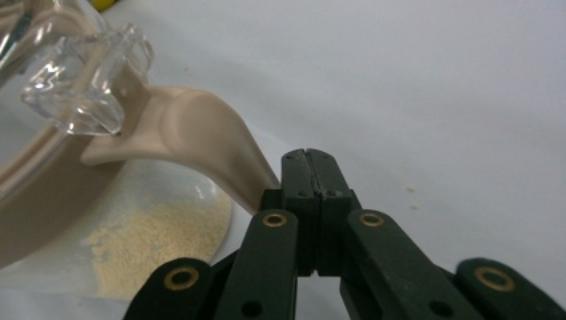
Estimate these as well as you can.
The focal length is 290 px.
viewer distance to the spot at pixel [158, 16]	248 millimetres
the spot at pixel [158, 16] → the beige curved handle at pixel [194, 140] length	222 millimetres
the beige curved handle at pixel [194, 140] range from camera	79 millimetres
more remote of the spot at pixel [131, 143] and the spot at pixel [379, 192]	the spot at pixel [379, 192]
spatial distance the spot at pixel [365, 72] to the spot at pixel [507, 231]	109 millimetres
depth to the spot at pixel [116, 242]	142 millimetres
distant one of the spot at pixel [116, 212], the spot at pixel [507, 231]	the spot at pixel [116, 212]
